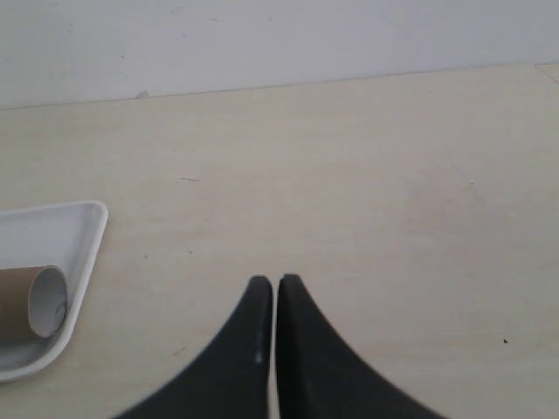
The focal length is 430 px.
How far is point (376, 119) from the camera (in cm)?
55.2
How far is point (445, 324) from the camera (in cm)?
30.3
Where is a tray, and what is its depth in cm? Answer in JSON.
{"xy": [61, 235], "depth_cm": 42.0}
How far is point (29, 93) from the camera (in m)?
0.681
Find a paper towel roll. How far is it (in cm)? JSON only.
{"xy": [33, 292], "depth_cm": 31.0}
